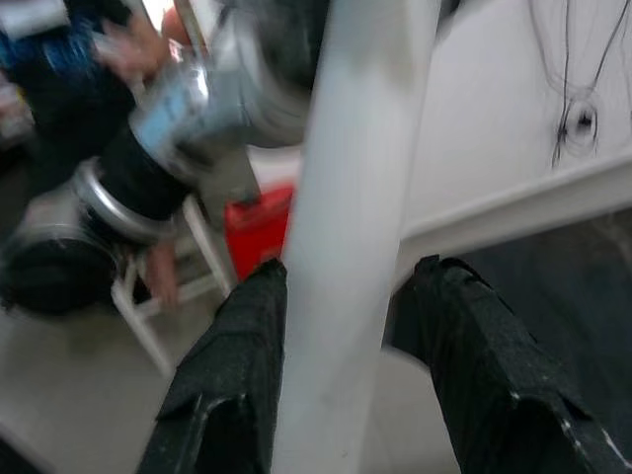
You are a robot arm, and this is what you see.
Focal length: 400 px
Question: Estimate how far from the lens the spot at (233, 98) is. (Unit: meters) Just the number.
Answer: 0.216

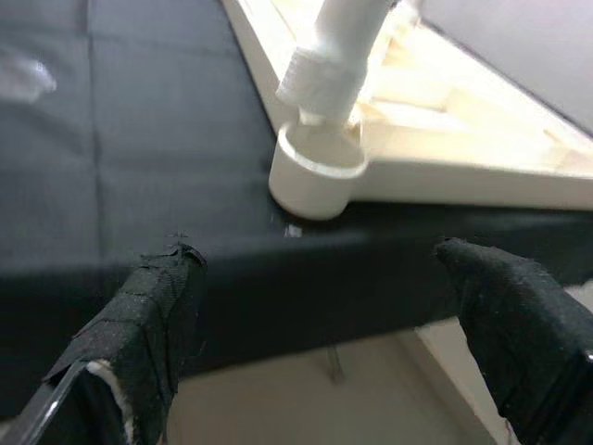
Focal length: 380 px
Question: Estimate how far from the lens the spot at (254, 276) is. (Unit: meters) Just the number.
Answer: 0.199

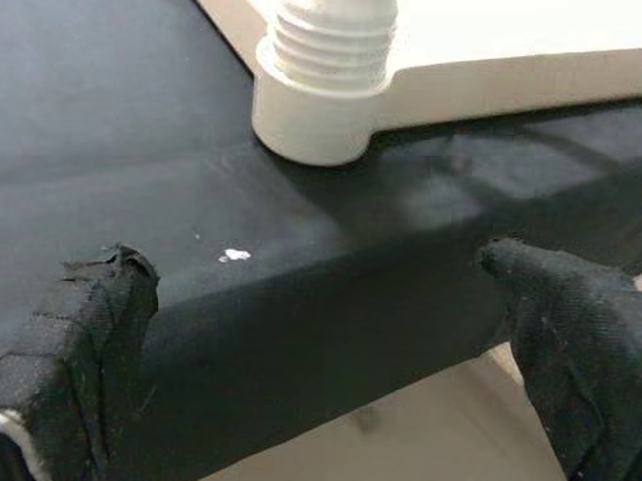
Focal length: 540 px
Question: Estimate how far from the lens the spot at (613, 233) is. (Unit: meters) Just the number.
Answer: 0.309

